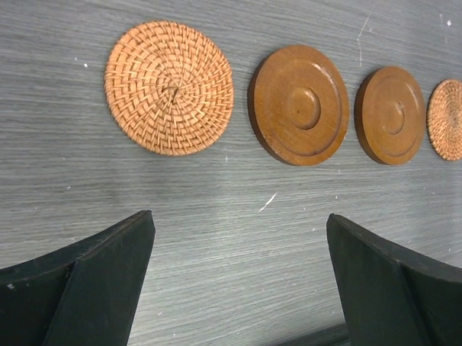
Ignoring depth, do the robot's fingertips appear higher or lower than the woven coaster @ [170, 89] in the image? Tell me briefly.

The robot's fingertips are lower in the image.

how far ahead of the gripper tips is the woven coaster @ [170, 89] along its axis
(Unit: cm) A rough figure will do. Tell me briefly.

Looks like 11 cm.

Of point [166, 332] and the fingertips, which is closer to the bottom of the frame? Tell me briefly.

Point [166, 332] is nearer the bottom of the frame than the fingertips.

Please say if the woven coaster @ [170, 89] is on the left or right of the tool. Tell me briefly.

I'm going with left.

